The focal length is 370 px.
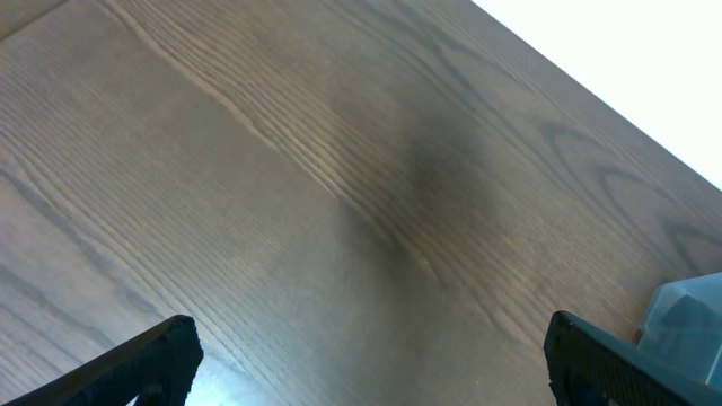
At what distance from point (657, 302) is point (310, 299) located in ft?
1.292

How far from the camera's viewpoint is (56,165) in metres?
0.351

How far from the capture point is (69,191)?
346mm

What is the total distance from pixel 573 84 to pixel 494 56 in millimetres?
119

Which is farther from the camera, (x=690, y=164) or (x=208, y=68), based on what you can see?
(x=690, y=164)

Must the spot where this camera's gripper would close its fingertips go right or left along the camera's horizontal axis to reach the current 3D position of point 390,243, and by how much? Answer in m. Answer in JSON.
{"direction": "right", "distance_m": 0.030}

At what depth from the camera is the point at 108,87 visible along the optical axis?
382 millimetres

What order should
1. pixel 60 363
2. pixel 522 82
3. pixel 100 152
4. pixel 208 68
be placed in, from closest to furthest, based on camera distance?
pixel 60 363 → pixel 100 152 → pixel 208 68 → pixel 522 82

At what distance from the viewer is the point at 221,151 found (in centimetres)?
38.5

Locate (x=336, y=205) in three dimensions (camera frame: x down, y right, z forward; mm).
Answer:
(3, -28, 390)

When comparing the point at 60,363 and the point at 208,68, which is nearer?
the point at 60,363

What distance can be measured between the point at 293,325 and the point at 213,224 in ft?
0.413

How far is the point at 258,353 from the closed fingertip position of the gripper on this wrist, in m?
0.279

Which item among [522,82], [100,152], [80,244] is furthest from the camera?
[522,82]

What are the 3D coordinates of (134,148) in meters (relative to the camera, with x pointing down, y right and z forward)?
(-0.056, -0.232, 0.369)

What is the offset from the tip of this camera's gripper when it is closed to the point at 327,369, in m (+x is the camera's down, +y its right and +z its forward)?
(0.122, -0.032, 0.247)

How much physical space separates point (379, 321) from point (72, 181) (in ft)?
1.076

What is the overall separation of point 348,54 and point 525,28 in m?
0.253

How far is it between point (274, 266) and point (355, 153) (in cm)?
15.1

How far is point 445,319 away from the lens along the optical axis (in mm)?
376

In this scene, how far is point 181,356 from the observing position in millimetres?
90

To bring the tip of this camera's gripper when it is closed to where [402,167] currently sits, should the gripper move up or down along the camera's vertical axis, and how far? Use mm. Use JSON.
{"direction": "up", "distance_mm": 75}

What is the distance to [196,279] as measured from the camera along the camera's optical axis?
344mm

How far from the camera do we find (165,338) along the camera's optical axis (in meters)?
0.084

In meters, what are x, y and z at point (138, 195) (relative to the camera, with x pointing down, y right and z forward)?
(-0.008, -0.221, 0.357)

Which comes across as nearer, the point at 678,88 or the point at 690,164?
the point at 678,88

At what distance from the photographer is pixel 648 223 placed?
0.455m
